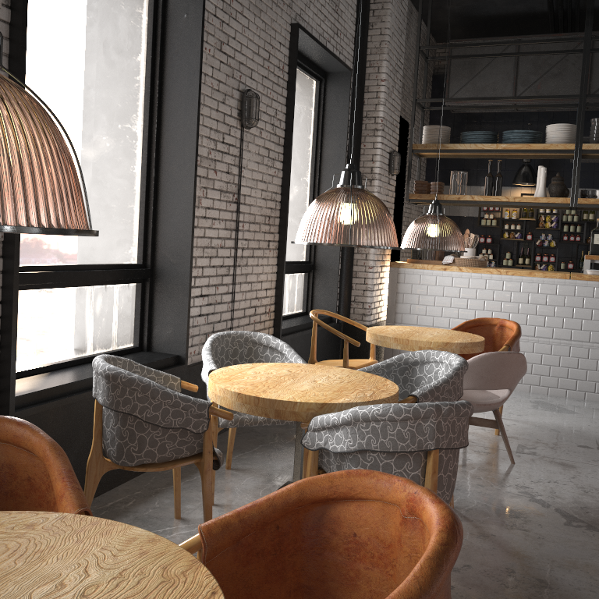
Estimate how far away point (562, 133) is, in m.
8.00
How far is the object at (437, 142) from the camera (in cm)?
857.3
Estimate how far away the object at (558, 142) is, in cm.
802.4
